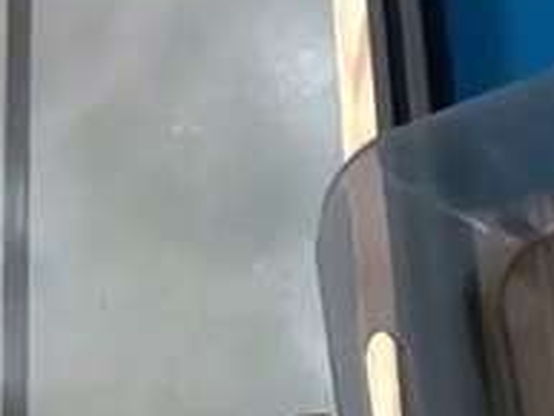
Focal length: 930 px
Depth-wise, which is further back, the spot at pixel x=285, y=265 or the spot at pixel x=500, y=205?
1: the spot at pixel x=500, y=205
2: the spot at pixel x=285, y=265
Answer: 2
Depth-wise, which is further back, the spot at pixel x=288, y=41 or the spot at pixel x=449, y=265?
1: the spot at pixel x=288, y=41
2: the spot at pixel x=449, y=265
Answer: 1
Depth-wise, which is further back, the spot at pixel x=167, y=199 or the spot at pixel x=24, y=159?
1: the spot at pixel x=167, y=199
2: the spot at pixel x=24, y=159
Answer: 2
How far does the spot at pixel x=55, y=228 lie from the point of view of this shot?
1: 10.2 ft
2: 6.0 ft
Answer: 2
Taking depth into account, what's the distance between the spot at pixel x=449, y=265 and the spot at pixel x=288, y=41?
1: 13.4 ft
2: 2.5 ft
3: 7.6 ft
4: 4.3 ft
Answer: 4
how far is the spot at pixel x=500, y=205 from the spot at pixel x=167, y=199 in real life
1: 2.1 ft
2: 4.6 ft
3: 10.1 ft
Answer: 2
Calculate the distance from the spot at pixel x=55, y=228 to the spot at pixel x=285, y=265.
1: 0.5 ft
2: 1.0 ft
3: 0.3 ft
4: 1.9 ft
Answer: 4
